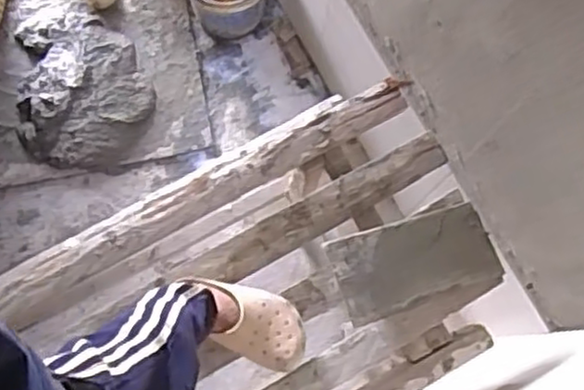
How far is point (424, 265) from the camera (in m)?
1.207
